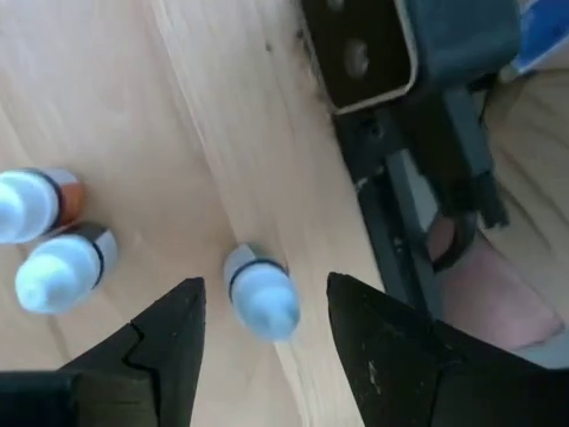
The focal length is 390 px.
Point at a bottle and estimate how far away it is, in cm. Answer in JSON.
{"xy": [24, 203], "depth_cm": 8.7}
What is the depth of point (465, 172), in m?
0.098
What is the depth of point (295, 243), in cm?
13.5
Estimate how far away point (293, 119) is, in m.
0.129
